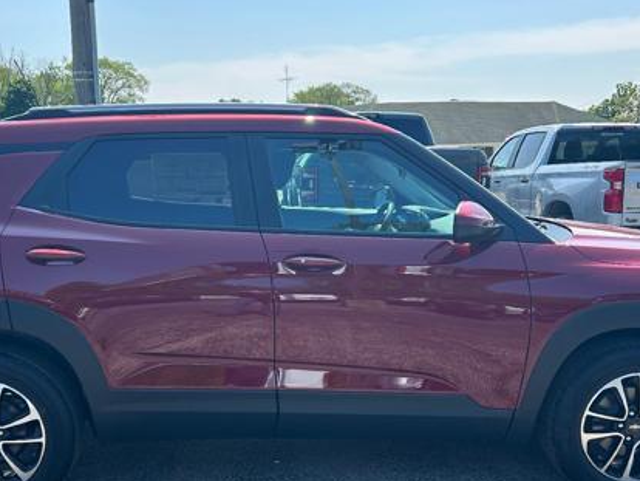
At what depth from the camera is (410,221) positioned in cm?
337

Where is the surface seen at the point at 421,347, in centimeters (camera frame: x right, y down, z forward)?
(45, 48, 327)

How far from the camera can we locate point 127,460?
3901 millimetres

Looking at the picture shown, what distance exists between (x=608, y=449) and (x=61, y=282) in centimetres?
262

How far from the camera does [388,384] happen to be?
3.29m

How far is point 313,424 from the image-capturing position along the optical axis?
10.9 ft

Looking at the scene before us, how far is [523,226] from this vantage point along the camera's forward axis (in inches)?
135

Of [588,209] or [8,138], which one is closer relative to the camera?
[8,138]

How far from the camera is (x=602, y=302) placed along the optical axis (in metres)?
3.32

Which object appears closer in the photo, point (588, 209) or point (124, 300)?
point (124, 300)

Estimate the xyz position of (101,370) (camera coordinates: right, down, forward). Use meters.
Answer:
(-0.98, 0.58, 3.20)

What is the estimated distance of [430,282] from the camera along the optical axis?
3248mm

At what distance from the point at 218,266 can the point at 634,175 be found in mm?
5780

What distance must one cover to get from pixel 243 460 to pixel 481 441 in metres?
1.28

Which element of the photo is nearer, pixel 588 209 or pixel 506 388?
pixel 506 388

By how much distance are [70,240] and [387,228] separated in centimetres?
141

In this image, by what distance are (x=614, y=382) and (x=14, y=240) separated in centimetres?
277

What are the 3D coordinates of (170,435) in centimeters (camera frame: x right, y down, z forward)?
(-69, 90, 332)

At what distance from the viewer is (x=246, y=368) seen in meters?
3.24

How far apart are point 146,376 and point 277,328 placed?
25.0 inches

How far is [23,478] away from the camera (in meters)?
3.20
